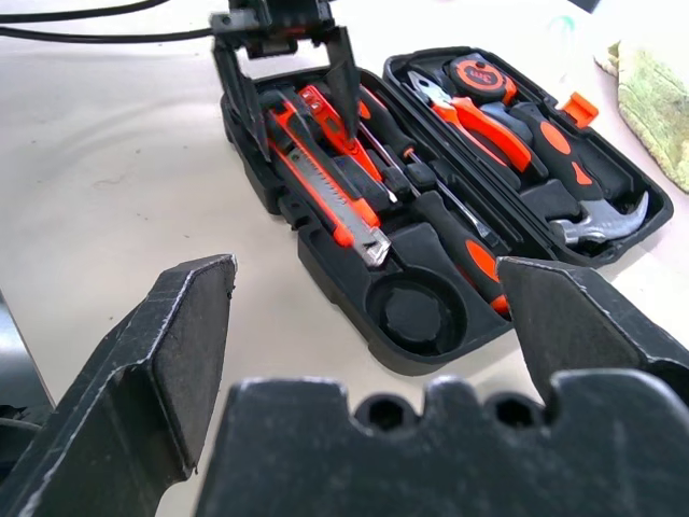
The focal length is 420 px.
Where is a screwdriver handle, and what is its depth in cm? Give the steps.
Location: (469, 255)
Opposite edges: (453, 262), (478, 241)
Span in the image = sqrt((478 - 453)^2 + (262 - 241)^2) = 33 px
Physical span: about 2.0 cm
Depth = focal length * physical span / span in the image = 420 * 2.0 / 33 = 25.5 cm
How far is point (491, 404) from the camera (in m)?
0.05
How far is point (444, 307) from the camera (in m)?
0.25
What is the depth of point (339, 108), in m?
0.30
